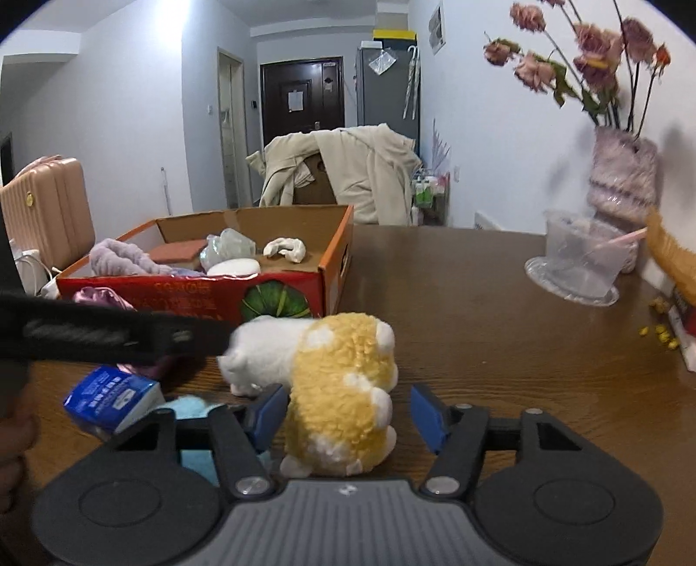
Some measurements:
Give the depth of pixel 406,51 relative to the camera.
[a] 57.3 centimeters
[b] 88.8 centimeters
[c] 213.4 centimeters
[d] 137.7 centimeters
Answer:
c
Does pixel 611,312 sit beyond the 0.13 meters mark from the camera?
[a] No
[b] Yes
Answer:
b
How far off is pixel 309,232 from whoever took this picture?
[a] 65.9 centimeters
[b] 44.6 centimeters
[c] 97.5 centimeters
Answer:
b
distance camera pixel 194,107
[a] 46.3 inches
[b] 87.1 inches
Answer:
b
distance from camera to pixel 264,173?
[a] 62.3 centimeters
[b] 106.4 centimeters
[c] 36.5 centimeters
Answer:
b
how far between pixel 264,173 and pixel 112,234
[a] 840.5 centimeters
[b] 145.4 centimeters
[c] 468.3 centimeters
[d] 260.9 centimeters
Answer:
d
